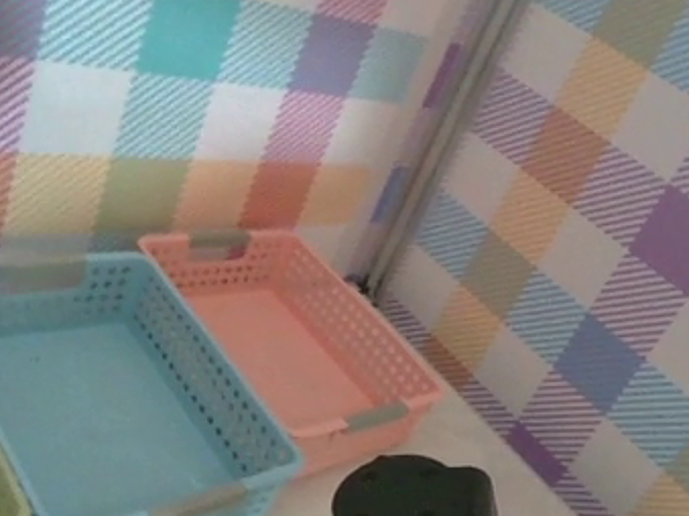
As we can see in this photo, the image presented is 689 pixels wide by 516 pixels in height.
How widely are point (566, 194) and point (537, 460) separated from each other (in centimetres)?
33.0

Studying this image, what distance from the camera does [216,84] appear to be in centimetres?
80.2

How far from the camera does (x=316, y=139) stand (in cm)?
92.9

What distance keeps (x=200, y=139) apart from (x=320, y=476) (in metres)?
0.358

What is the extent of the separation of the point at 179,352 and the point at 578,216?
474 mm

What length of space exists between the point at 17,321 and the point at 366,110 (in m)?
0.448

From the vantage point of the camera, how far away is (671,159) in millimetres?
828

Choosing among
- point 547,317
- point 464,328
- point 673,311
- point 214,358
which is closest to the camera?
point 214,358

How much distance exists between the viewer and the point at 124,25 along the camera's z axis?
70.9 centimetres

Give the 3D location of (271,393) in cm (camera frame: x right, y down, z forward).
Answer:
(-7.4, 13.9, 82.5)

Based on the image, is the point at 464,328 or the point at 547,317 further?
the point at 464,328

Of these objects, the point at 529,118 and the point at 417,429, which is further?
the point at 529,118

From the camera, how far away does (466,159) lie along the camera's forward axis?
1.029 meters

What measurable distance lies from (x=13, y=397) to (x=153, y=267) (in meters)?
0.173

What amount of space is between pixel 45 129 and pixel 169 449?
0.990 feet

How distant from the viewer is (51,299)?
29.80 inches

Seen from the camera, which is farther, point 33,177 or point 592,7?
point 592,7

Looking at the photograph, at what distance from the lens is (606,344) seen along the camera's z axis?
0.895 m

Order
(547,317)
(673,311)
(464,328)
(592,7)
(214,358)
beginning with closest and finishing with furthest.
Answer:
(214,358), (673,311), (592,7), (547,317), (464,328)

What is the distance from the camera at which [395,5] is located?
2.881ft

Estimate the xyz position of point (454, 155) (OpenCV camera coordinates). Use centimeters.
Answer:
(14.4, -13.4, 104.1)

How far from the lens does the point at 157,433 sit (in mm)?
719

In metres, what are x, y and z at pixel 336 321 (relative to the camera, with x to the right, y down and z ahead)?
(-0.008, 0.073, 0.912)
